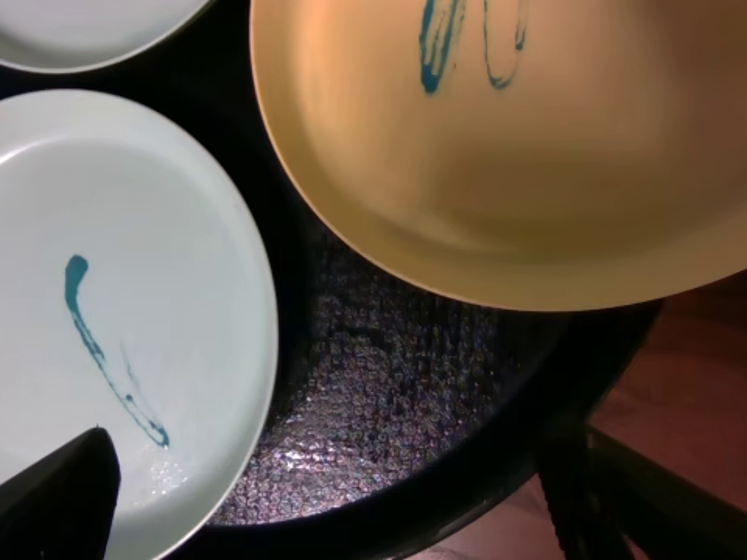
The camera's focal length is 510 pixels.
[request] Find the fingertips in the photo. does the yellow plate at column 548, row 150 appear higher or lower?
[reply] higher
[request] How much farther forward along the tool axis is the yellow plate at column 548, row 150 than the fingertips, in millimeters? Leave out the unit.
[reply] 83
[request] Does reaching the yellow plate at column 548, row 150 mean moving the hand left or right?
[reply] right
